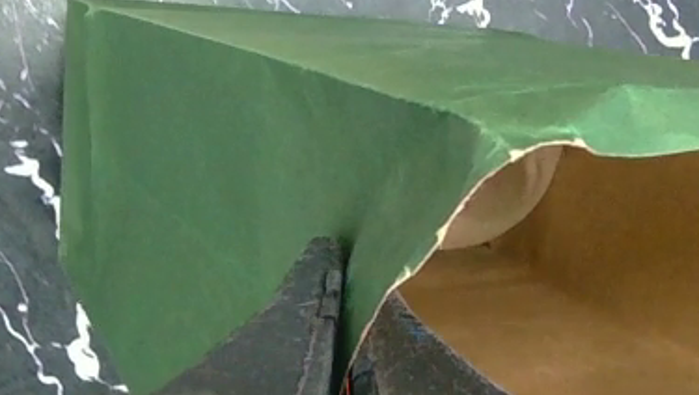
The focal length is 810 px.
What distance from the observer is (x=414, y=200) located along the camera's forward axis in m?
0.114

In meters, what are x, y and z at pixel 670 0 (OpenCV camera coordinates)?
(0.183, -0.112, 0.451)

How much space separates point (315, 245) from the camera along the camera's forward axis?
0.134 meters

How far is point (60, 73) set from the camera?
0.355 metres

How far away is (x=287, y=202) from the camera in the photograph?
5.89 inches

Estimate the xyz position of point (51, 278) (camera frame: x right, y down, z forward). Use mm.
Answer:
(-136, 37, 372)

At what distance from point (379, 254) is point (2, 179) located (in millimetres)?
286

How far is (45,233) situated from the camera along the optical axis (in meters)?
0.367

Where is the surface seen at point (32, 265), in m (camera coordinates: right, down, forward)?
(-0.143, 0.031, 0.367)

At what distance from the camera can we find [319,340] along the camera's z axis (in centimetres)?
9.4

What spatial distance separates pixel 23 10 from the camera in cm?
34.4

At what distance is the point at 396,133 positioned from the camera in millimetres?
120

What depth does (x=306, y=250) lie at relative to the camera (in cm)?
13.2
